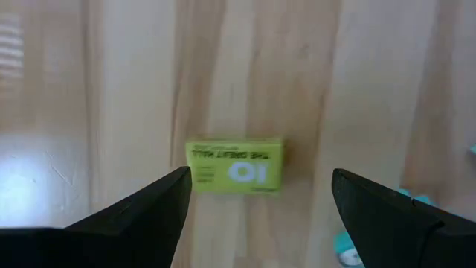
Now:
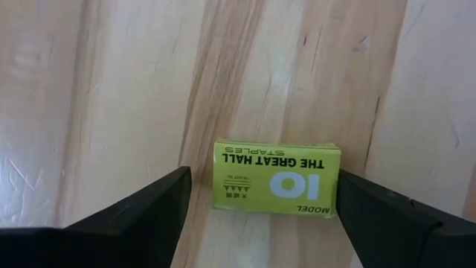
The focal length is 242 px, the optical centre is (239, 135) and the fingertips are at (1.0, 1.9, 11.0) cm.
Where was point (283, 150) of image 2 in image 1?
[237, 145]
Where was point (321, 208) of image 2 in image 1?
[268, 188]
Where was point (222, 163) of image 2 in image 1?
[192, 157]
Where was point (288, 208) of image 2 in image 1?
[244, 189]
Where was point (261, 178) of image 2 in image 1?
[222, 167]
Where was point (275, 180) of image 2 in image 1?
[233, 168]
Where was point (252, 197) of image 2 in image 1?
[216, 182]
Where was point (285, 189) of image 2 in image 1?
[240, 175]
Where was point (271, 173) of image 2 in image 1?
[229, 164]
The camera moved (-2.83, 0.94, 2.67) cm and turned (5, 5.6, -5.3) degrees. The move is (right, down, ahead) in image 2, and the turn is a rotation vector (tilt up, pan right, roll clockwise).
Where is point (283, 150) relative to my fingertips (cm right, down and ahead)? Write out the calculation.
Match in image 1: (237, 145)
Lens distortion: small
Without the rotation = (237, 145) rotated by (-5, -5.6, 5.3) degrees = (211, 165)
Shift in x = 211 − 283 = -72 px
Pixels from centre = 211 − 239 = -28 px
Depth = (focal length × move right − pixels from centre × move ahead) / shift = (242 × (-2.83) − (-28) × 2.67) / (-72) = (-684.86 − (-74.76)) / (-72) = -610.1 / (-72) = 8.5 cm
Right of the camera = (x − centre x) × depth / focal length = (283 − 239) × 8.5 / 242 = 1.5 cm
Down from the camera = (y − centre y) × depth / focal length = (150 − 135) × 8.5 / 242 = 0.5 cm
Offset = (right, down, depth) − fingertips = (1.5, 0.5, 8.5) − (1.0, 1.9, 11.0) = (0.5, -1.4, -2.5) cm
Would closing now pinch that exact spot? no
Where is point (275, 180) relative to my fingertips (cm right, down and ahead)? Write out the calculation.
Match in image 1: (233, 168)
Lens distortion: small
Without the rotation = (233, 168) rotated by (-5, -5.6, 5.3) degrees = (205, 188)
Shift in x = 205 − 275 = -70 px
Pixels from centre = 205 − 239 = -34 px
Depth = (focal length × move right − pixels from centre × move ahead) / shift = (242 × (-2.83) − (-34) × 2.67) / (-70) = (-684.86 − (-90.78)) / (-70) = -594.08 / (-70) = 8.5 cm
Right of the camera = (x − centre x) × depth / focal length = (275 − 239) × 8.5 / 242 = 1.3 cm
Down from the camera = (y − centre y) × depth / focal length = (180 − 135) × 8.5 / 242 = 1.6 cm
Offset = (right, down, depth) − fingertips = (1.3, 1.6, 8.5) − (1.0, 1.9, 11.0) = (0.3, -0.3, -2.5) cm
Would closing now pinch that exact spot? maybe
